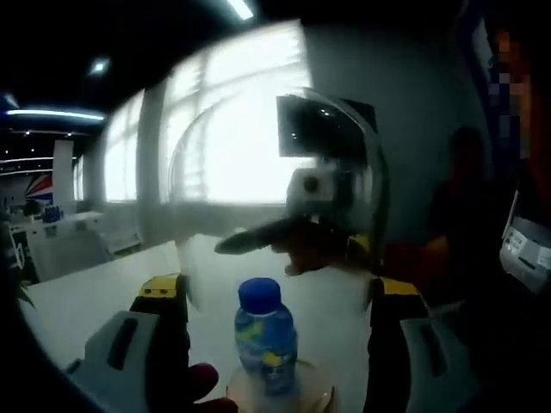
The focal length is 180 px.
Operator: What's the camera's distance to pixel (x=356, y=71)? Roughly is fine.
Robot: 41 inches
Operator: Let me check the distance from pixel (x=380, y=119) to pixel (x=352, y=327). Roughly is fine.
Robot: 48 inches
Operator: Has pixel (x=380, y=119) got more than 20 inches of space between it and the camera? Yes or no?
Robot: Yes
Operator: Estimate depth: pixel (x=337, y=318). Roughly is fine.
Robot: 14 inches
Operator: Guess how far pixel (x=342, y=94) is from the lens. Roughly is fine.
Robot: 44 inches
